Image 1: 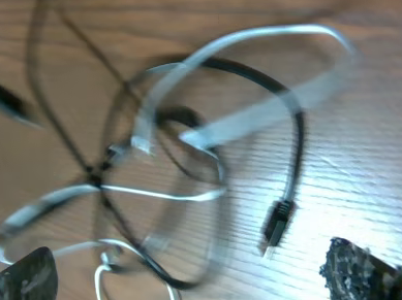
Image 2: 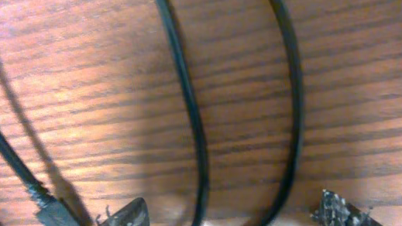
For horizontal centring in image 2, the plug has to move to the right.
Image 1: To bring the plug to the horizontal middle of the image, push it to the left.
